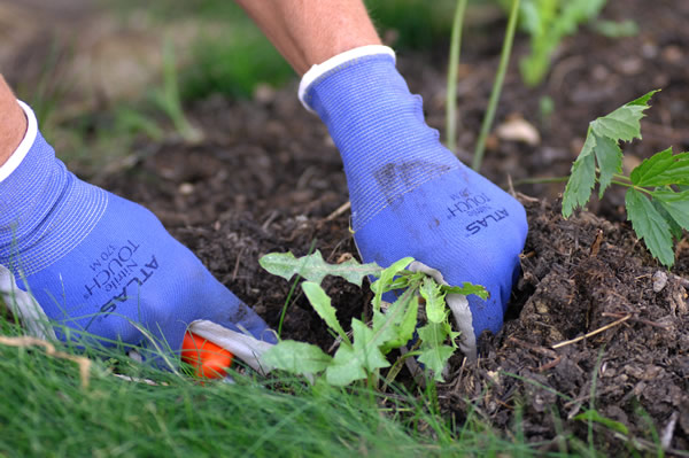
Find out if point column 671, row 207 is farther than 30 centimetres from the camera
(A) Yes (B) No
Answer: (A)
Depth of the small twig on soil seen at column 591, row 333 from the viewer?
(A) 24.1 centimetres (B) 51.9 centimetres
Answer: (B)
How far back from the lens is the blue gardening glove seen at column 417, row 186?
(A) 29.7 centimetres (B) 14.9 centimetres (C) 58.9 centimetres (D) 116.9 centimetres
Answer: (C)
